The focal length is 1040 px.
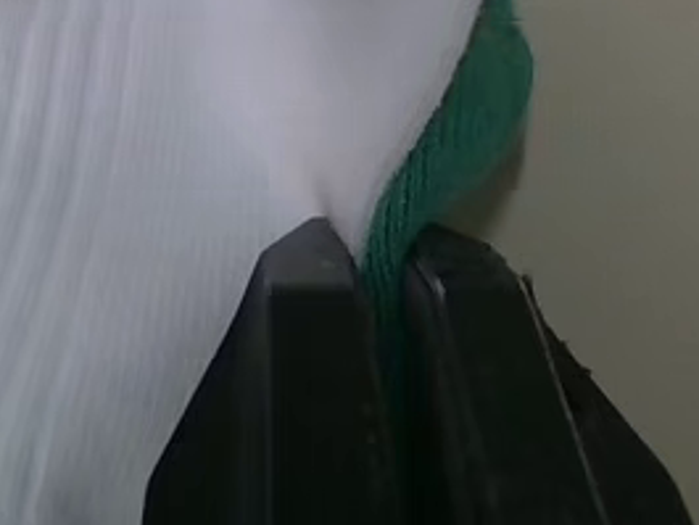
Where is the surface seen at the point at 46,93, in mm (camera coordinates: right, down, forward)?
(-32, -18, 106)

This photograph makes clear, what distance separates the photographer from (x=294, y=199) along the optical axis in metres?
0.101

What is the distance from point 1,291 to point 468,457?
0.050m

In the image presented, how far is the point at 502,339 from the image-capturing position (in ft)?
0.246

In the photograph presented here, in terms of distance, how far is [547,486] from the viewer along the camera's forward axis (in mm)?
65

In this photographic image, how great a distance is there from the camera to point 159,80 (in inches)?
4.22

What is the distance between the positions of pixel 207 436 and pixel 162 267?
0.112ft

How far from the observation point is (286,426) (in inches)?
2.59

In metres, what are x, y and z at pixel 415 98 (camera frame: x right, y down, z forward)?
(0.007, -0.017, 0.106)

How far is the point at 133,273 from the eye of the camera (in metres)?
0.098

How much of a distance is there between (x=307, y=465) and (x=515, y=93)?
65 mm

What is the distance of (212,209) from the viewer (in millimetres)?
102

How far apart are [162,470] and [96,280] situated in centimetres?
3.6

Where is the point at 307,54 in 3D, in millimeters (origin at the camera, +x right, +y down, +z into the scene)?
(-4, -21, 106)

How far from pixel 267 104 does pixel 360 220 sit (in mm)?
16

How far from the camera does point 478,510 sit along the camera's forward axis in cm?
6.4

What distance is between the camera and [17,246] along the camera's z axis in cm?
9.8

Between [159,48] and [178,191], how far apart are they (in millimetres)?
17
